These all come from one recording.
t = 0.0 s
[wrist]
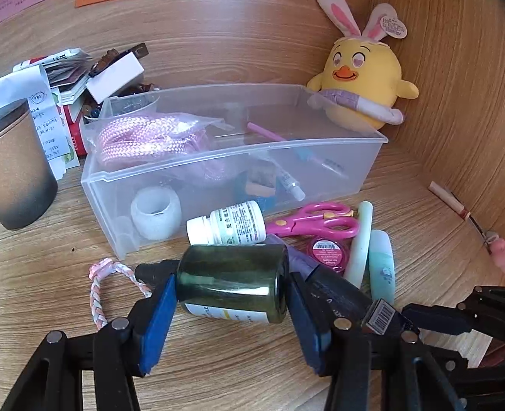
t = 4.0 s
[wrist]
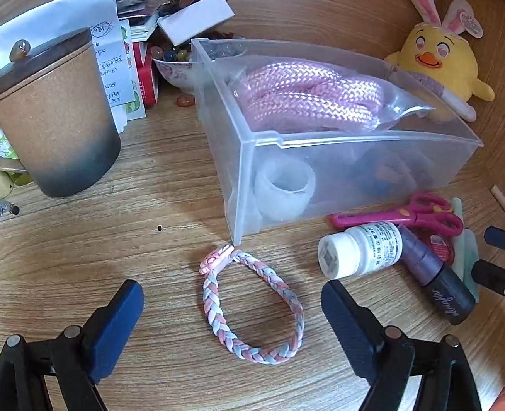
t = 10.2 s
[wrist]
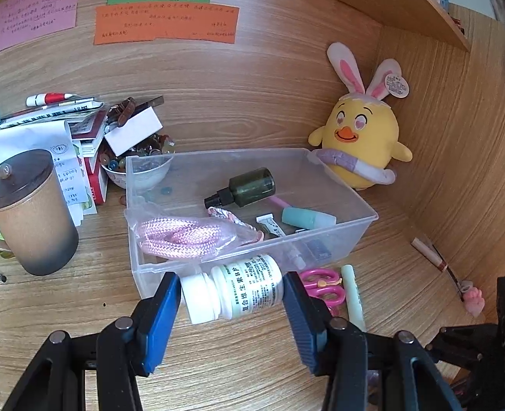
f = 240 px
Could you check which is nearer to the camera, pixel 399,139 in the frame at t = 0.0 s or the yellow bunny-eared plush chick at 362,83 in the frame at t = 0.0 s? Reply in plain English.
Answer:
Out of pixel 399,139 in the frame at t = 0.0 s and the yellow bunny-eared plush chick at 362,83 in the frame at t = 0.0 s, closest to the camera is the yellow bunny-eared plush chick at 362,83 in the frame at t = 0.0 s.
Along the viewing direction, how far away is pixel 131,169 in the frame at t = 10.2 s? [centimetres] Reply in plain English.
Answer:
Relative to the camera, pixel 131,169 in the frame at t = 10.2 s sits at a depth of 23.1 centimeters.
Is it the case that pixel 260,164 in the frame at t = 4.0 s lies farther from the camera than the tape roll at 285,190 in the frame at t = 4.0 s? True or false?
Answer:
False
